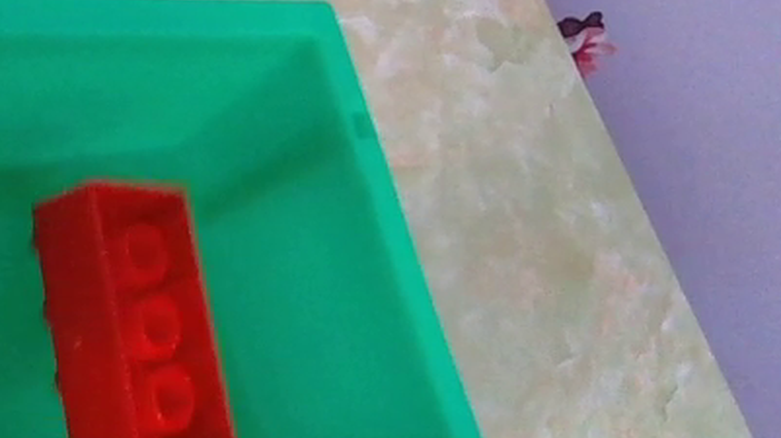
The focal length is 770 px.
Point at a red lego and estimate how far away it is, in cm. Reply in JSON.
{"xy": [143, 392], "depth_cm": 18.1}
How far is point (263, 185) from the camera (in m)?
0.217
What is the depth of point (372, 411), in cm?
19.6
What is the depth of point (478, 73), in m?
0.363
